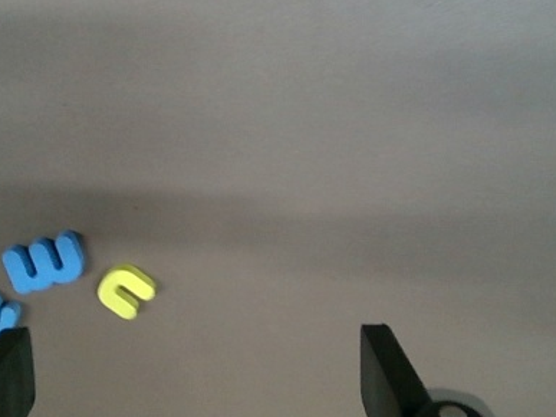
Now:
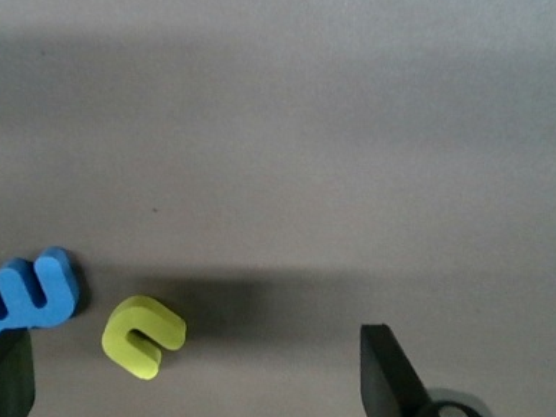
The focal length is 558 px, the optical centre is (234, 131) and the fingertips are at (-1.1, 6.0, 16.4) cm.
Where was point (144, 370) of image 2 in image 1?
[127, 313]
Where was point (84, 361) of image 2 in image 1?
[86, 306]
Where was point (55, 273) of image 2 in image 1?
[69, 248]
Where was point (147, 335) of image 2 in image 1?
[129, 289]
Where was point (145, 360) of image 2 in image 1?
[127, 306]
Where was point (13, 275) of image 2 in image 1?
[41, 248]
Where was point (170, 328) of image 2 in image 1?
[144, 285]
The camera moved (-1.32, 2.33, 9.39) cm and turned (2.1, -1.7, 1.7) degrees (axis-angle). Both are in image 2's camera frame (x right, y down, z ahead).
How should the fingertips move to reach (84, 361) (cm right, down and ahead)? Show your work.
In image 1: (86, 306)
Lens distortion: small
With the camera's turn undone = (86, 306) rotated by (-2.1, 1.7, -1.7) degrees = (107, 331)
Parallax in y = 331 - 361 = -30 px
Pixels from centre = 331 - 131 = 200 px
Depth = (focal length * move down - pixels from centre * move ahead) / parallax = (558 * 2.33 - 200 * 9.39) / (-30) = (1300.14 - 1878) / (-30) = -577.86 / (-30) = 19.3 cm
Right of the camera = (x - centre x) * depth / focal length = (84 - 234) * 19.3 / 558 = -5.2 cm
Down from the camera = (y - centre y) * depth / focal length = (361 - 131) * 19.3 / 558 = 8.0 cm
From the fingertips = (right, down, depth) - fingertips = (-5.2, 8.0, 19.3) - (-1.1, 6.0, 16.4) = (-4.1, 2.0, 2.9) cm
Between the fingers? no
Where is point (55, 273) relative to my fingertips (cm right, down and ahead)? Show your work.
In image 1: (69, 248)
Lens distortion: small
With the camera's turn undone = (69, 248) rotated by (-2.1, 1.7, -1.7) degrees = (89, 273)
Parallax in x = 89 - 55 = 34 px
Pixels from centre = 89 - 234 = -145 px
Depth = (focal length * move right - pixels from centre * move ahead) / parallax = (558 * (-1.32) - (-145) * 9.39) / 34 = (-736.56 - (-1361.55)) / 34 = 624.99 / 34 = 18.4 cm
Right of the camera = (x - centre x) * depth / focal length = (55 - 234) * 18.4 / 558 = -5.9 cm
Down from the camera = (y - centre y) * depth / focal length = (273 - 131) * 18.4 / 558 = 4.7 cm
From the fingertips = (right, down, depth) - fingertips = (-5.9, 4.7, 18.4) - (-1.1, 6.0, 16.4) = (-4.8, -1.3, 2.0) cm
Between the fingers? no
